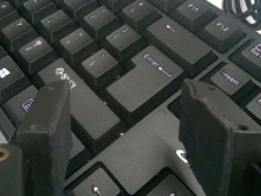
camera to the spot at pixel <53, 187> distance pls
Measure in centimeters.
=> roughly 7.3 centimeters
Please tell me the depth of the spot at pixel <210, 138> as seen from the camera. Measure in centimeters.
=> roughly 8.2 centimeters
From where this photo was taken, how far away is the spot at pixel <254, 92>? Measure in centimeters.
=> roughly 13.8 centimeters
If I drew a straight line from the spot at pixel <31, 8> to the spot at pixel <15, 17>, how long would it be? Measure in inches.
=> roughly 0.4 inches
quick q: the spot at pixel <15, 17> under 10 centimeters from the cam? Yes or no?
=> no
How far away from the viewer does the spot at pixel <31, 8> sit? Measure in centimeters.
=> roughly 16.2 centimeters
